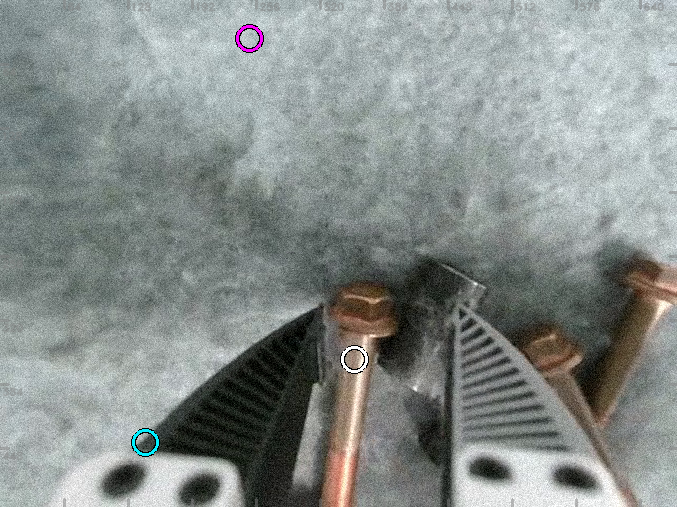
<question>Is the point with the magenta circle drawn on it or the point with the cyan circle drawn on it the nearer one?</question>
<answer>The point with the cyan circle drawn on it.</answer>
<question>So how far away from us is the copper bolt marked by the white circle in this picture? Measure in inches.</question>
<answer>4.8 inches.</answer>
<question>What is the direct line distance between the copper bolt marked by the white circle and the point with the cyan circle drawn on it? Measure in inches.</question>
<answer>2.2 inches.</answer>
